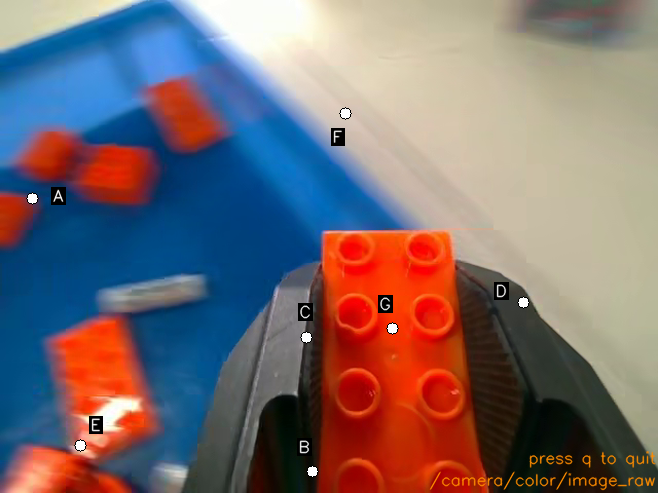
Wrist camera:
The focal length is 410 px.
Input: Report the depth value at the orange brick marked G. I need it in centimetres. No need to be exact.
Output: About 8cm
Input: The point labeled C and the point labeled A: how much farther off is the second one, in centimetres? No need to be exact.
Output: About 18cm
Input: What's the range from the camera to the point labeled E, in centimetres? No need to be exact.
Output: About 18cm
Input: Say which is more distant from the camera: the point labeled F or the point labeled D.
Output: The point labeled F
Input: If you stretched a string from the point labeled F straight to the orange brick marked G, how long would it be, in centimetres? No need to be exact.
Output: About 24cm
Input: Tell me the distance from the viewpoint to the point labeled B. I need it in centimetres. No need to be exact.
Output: About 6cm
